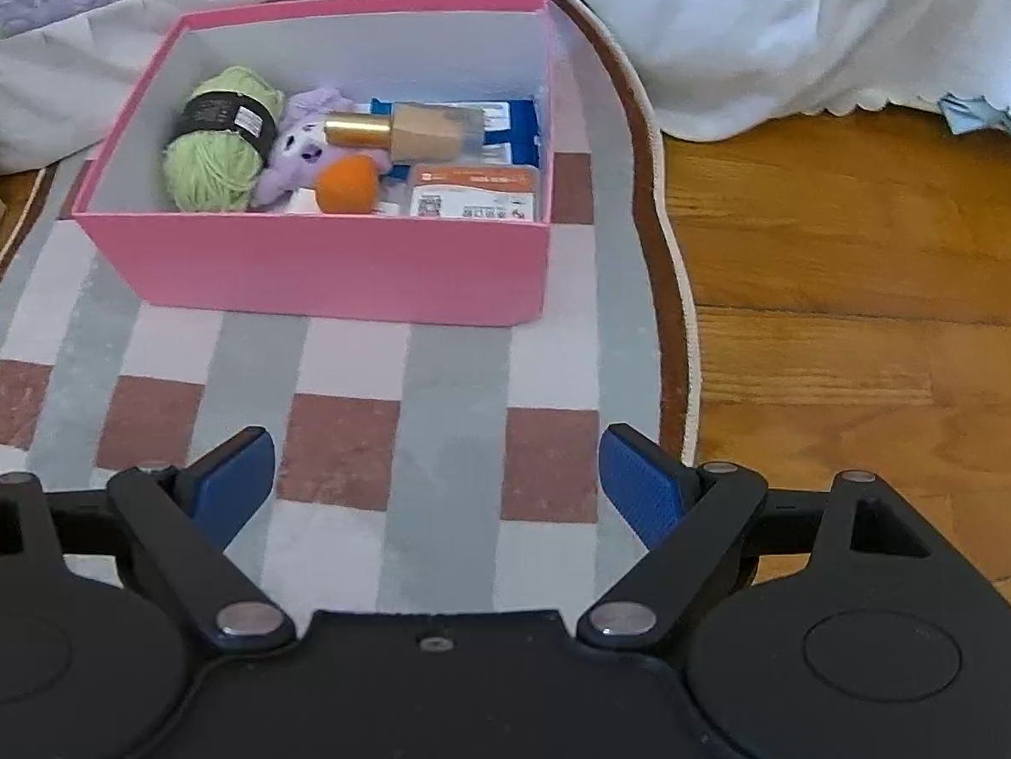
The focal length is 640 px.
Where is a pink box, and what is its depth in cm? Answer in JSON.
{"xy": [402, 45], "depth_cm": 44.6}
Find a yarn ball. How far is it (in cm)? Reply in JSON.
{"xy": [209, 167], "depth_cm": 40.3}
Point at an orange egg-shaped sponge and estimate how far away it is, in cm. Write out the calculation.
Position in the image: (346, 187)
Opposite edges: (315, 184), (377, 184)
Size in pixels = 377 − 315 = 62 px
Real size ≈ 4.0 cm
Depth = focal length × real size / size in pixels = 640 × 4.0 / 62 = 41.3 cm
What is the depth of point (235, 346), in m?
0.405
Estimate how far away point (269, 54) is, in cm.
46.3
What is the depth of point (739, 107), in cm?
42.9
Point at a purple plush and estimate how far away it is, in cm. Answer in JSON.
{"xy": [298, 156], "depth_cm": 43.7}
